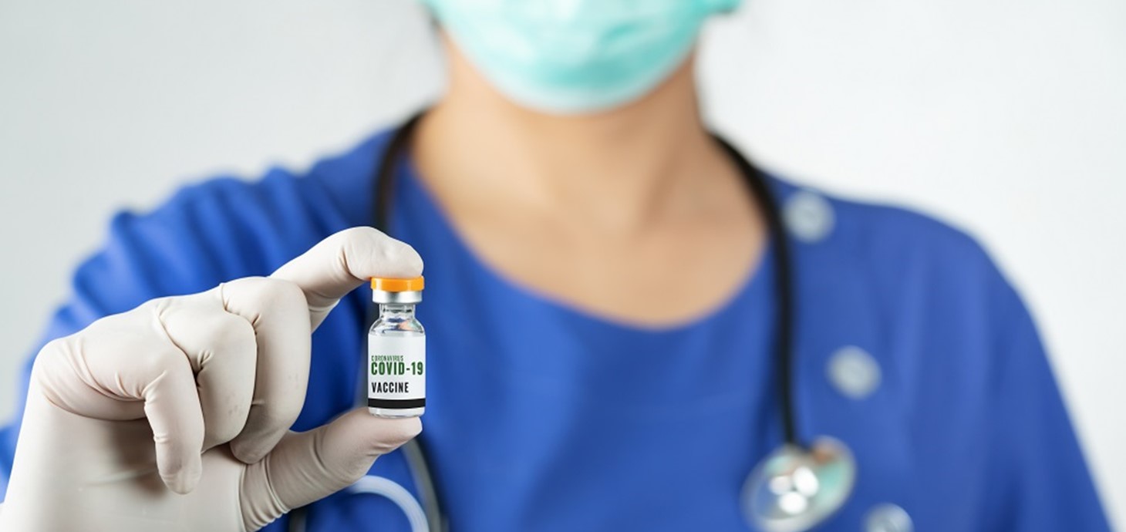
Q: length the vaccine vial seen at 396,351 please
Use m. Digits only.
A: 0.038
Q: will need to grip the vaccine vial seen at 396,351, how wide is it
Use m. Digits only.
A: 0.016
